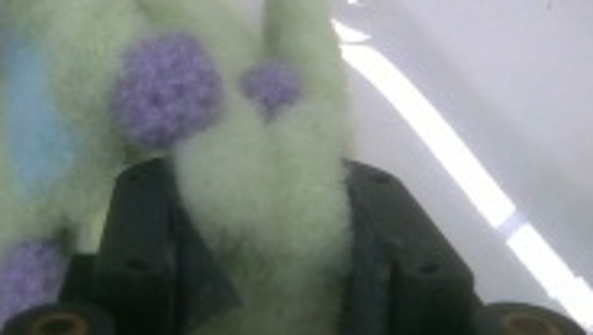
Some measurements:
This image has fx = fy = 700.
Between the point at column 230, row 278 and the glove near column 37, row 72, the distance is 0.037 m.
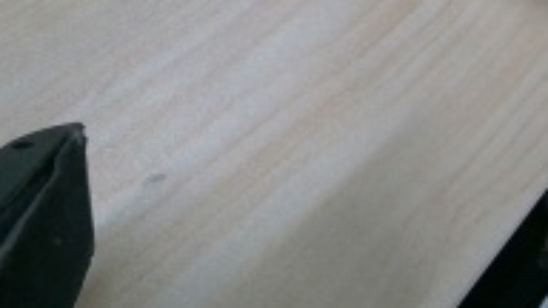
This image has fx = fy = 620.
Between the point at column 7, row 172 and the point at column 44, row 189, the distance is 0.005 m.
